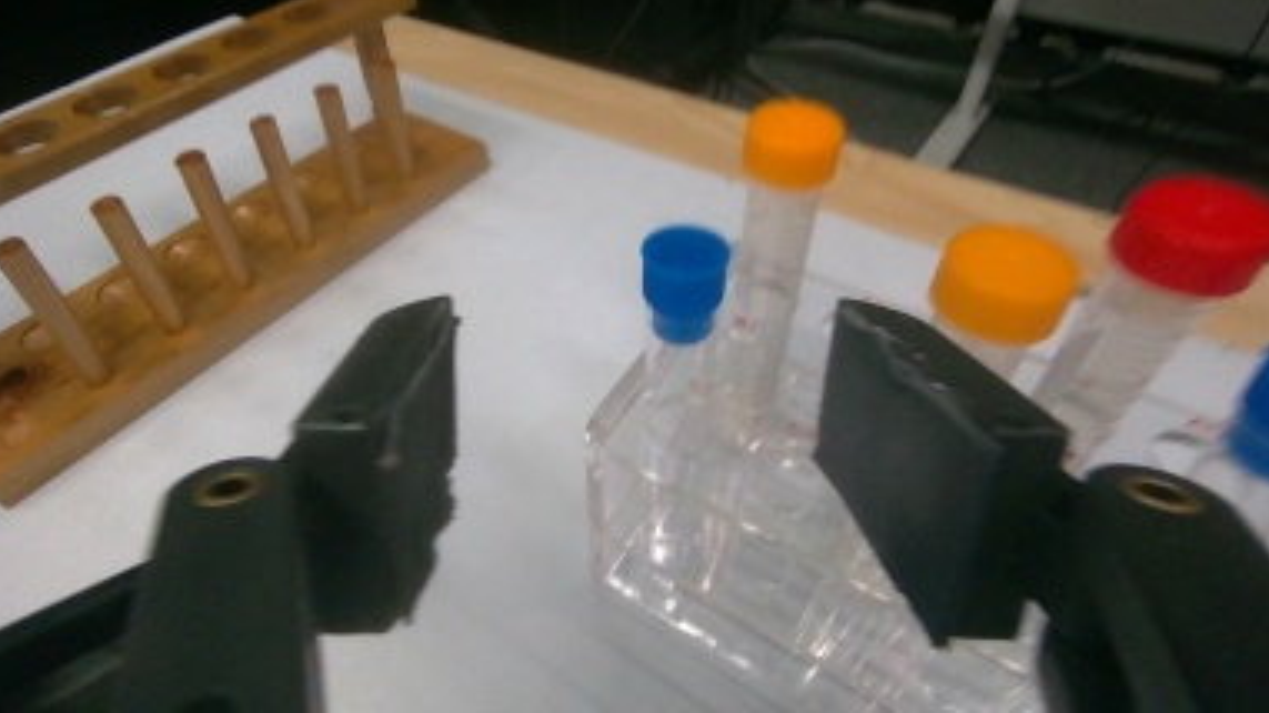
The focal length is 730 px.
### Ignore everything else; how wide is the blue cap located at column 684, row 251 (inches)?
0.6 in

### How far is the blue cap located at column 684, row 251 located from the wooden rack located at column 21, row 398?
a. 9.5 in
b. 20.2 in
a

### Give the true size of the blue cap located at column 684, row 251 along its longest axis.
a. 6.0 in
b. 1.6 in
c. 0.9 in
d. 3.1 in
c

